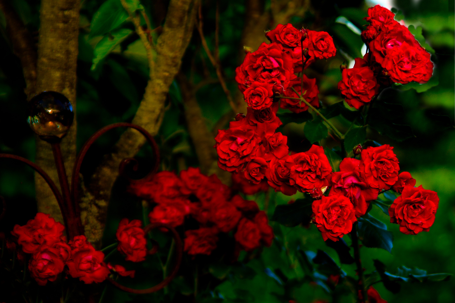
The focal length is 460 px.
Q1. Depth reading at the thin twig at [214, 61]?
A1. ~0.986 m

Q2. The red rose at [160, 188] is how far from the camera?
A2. ~0.799 m

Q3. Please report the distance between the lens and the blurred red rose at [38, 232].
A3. ~0.587 m

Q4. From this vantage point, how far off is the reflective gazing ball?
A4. ~0.558 m

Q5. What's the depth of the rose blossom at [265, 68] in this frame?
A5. ~0.589 m

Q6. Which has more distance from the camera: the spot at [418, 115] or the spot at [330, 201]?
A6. the spot at [418, 115]

